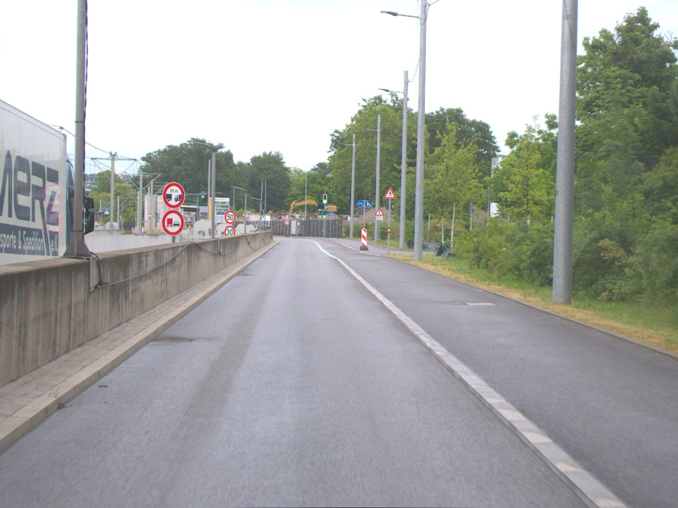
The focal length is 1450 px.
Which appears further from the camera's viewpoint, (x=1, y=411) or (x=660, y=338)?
(x=660, y=338)

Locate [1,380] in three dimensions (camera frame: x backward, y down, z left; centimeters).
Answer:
(-1163, 101, 270)

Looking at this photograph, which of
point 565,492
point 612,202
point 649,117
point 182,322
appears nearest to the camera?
point 565,492

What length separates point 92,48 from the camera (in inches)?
663

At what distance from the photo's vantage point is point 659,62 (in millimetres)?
45025

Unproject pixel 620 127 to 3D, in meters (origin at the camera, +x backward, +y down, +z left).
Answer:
(-38.78, -3.36, -7.52)

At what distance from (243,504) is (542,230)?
31.5 meters

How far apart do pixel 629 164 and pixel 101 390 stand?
24122mm

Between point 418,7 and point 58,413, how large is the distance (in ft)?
161

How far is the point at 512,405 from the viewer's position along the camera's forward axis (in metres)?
11.6

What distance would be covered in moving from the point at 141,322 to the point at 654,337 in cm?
663

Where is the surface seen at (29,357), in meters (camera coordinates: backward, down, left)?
(-12.65, 0.90, 2.70)

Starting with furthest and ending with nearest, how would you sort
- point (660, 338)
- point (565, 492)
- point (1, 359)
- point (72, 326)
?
1. point (660, 338)
2. point (72, 326)
3. point (1, 359)
4. point (565, 492)

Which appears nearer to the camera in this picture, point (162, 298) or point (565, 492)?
point (565, 492)

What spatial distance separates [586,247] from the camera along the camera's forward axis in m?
28.4

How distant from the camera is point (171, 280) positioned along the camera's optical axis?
24.8 m

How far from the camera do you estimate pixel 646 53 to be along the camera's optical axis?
45061mm

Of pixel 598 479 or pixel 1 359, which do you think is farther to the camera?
pixel 1 359

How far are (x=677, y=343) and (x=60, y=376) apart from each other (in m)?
7.60

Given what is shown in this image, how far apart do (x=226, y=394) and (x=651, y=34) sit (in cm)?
3524

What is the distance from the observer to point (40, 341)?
1311 centimetres

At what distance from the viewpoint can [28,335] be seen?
12.6 m

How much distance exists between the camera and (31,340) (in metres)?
12.8
